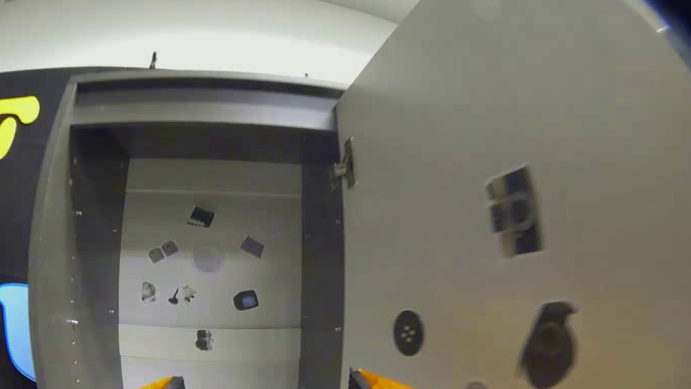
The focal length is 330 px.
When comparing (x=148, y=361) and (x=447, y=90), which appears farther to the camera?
(x=148, y=361)

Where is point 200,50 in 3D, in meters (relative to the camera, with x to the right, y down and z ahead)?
(-0.457, -0.597, 0.982)

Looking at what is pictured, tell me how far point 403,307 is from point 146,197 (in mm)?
565

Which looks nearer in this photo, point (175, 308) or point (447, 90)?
point (447, 90)

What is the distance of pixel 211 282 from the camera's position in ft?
1.91

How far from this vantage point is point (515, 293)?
0.565 feet

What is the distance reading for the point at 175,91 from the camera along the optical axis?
0.40 metres

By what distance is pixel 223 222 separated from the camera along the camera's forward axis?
2.083 ft

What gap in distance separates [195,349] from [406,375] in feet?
1.51

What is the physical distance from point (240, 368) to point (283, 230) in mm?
335

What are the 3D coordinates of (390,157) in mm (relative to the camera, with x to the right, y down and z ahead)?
(45, -42, 326)

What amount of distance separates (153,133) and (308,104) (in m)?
0.26

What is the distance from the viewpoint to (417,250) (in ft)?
0.89

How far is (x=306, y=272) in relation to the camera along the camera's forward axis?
0.61m

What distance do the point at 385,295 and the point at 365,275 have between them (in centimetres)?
4.7

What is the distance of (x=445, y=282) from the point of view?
0.23m

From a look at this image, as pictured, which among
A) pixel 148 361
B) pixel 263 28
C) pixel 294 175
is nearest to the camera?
pixel 148 361

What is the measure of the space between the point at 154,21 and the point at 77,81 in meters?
0.87

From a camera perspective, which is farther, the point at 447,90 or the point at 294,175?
the point at 294,175

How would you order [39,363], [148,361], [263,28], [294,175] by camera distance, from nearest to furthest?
1. [39,363]
2. [148,361]
3. [294,175]
4. [263,28]

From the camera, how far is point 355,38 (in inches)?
53.13

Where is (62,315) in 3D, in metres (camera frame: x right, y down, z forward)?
(-0.335, 0.160, 0.268)

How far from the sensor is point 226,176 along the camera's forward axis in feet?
2.20
